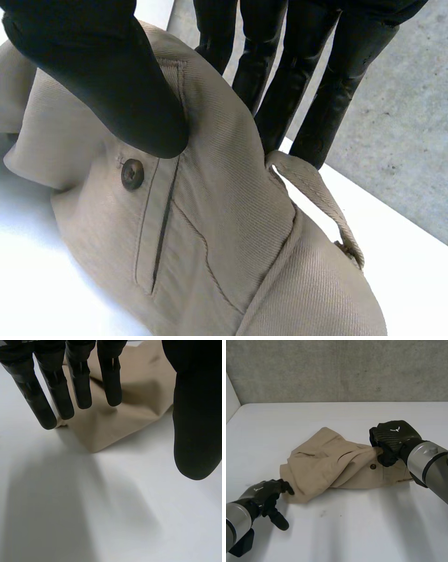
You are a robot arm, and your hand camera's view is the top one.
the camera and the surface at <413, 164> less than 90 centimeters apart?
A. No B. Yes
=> B
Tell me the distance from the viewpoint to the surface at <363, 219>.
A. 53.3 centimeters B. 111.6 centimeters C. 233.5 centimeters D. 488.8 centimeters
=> A
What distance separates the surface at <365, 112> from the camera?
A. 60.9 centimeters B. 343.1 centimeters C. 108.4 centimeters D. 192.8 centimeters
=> A
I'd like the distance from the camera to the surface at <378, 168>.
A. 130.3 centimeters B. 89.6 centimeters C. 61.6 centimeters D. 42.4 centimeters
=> C
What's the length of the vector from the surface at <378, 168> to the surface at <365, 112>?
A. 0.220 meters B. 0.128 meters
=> B
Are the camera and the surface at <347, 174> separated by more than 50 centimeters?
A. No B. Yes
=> B
